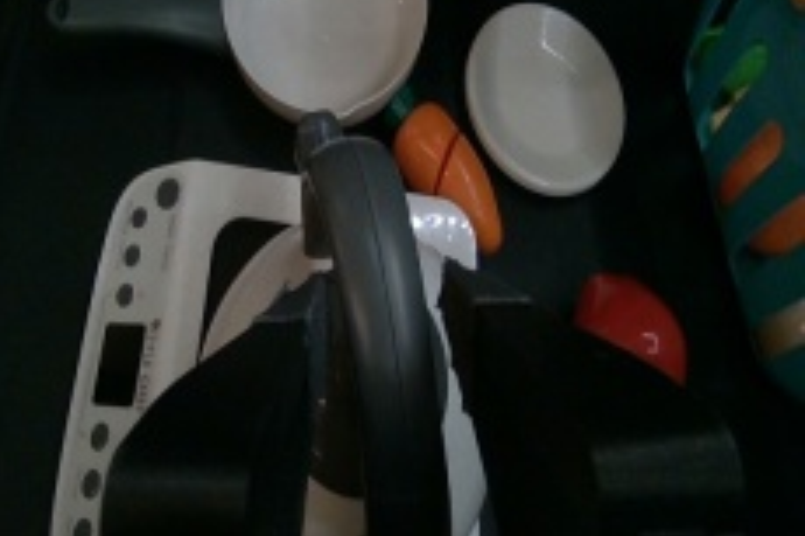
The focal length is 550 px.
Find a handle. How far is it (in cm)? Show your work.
Pixel: (194, 19)
Edge pixels: (50, 19), (222, 19)
Apparent size = 222 - 50 = 172 px
True size ≈ 8.7 cm
Depth = focal length · true size / apparent size = 550 · 8.7 / 172 = 27.8 cm
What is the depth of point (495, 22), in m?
0.331
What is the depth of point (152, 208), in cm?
26.0
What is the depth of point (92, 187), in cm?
29.1
